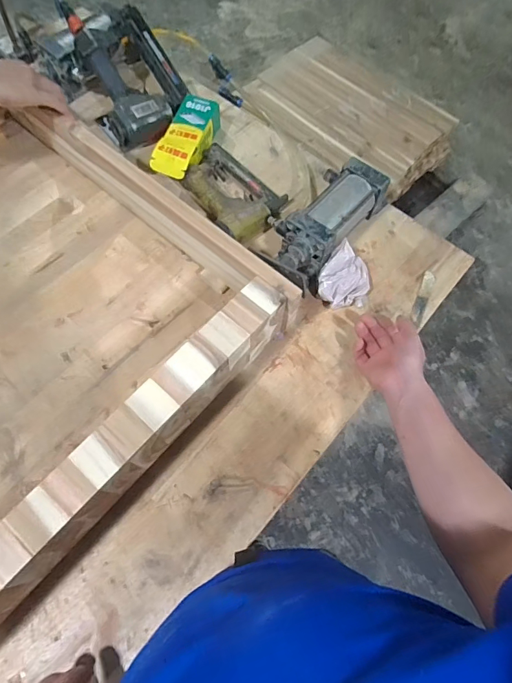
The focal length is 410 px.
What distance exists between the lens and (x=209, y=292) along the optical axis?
25.26 inches

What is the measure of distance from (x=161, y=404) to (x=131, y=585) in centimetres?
21.9

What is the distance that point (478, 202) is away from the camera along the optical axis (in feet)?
5.25

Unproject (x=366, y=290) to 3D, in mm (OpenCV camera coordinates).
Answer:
(169, -79, 622)

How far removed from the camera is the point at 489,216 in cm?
171.3

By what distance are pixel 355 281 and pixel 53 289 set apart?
1.538 feet

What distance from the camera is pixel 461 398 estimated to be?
143.0 cm

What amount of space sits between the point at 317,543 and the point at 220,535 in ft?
2.80

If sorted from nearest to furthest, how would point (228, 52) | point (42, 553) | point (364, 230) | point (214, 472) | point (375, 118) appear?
point (42, 553), point (214, 472), point (364, 230), point (375, 118), point (228, 52)

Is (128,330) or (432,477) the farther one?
(128,330)

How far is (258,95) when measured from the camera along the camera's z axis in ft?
4.97

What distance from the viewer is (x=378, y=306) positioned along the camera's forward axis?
639mm

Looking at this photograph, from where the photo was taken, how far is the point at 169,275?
65.0 cm

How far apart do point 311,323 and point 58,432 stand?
0.39m

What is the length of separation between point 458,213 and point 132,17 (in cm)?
133.2

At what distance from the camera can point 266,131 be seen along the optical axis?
2.540 ft

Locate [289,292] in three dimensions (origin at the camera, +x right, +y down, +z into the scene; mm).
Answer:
(44, -63, 523)

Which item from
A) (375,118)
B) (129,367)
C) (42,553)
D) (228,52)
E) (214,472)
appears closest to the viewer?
(42,553)

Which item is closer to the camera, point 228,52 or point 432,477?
point 432,477

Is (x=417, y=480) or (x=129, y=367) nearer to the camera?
(x=417, y=480)

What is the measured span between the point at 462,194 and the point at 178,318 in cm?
144.0

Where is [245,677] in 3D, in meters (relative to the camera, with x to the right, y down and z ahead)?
(-0.006, 0.180, 0.218)

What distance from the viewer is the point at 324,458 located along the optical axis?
1340mm
